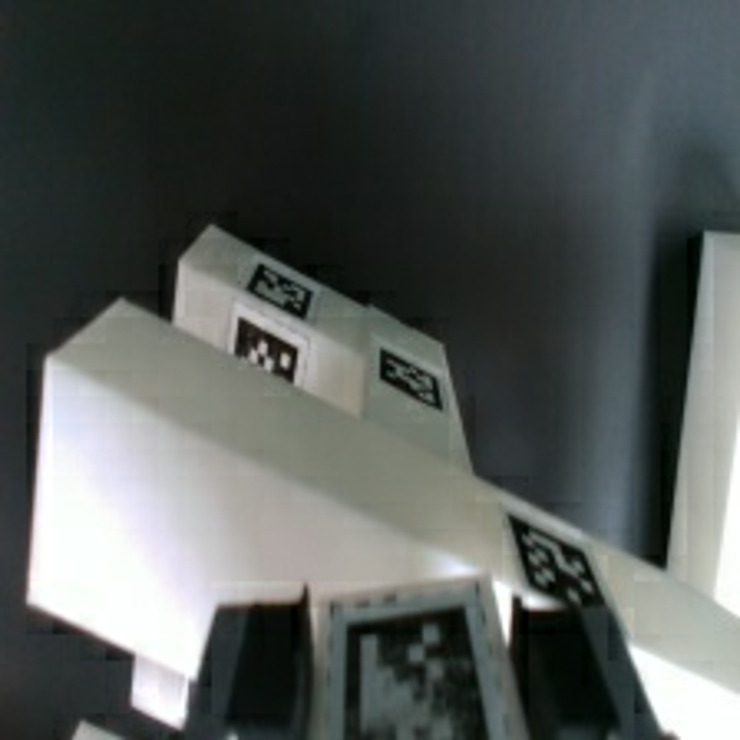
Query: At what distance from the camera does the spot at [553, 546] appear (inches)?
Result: It's 4.9 inches away.
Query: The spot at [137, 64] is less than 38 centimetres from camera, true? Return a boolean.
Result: true
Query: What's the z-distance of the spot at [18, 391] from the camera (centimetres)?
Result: 20.4 centimetres or so.
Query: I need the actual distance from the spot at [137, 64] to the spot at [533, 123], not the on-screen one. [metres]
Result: Approximately 0.142 metres.
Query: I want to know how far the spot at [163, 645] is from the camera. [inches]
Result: Roughly 4.2 inches from the viewpoint.
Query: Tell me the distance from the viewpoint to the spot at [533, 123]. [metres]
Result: I'd estimate 0.188 metres.
